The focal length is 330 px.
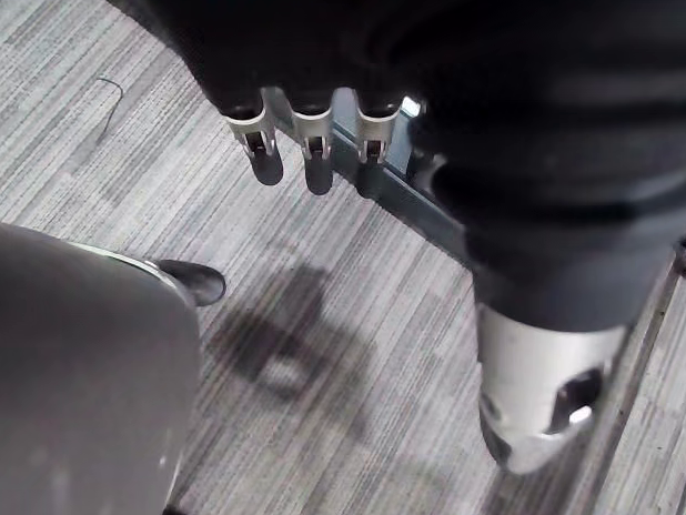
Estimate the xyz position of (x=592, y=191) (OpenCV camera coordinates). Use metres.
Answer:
(0.045, -0.012, 0.060)

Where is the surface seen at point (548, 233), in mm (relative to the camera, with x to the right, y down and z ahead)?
(41, -5, 66)

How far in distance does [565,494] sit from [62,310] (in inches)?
32.29

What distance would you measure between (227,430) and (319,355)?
0.584ft

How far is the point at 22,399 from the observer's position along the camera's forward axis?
11.8cm

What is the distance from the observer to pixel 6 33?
20.57 inches

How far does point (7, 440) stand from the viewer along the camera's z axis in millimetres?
109

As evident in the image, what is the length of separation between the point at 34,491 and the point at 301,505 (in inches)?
20.53

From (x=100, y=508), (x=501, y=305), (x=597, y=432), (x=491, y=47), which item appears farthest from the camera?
(x=597, y=432)

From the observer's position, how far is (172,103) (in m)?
0.55

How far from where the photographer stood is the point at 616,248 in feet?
0.22

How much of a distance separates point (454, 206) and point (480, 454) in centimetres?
66.0

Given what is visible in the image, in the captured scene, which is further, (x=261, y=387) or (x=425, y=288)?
(x=425, y=288)

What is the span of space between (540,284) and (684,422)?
3.180 ft

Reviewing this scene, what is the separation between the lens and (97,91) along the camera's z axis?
53.5cm

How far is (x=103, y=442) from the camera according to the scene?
0.15 m

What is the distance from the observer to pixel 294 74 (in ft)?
0.26

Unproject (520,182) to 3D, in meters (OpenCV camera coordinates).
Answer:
(0.034, -0.014, 0.064)

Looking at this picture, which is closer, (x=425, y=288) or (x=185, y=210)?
(x=185, y=210)

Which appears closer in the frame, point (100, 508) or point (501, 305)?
point (501, 305)

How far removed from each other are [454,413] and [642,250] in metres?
0.60

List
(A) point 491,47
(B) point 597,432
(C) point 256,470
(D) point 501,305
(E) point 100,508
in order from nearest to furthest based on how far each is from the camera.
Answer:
(A) point 491,47 → (D) point 501,305 → (E) point 100,508 → (C) point 256,470 → (B) point 597,432

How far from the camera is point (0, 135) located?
0.51 metres
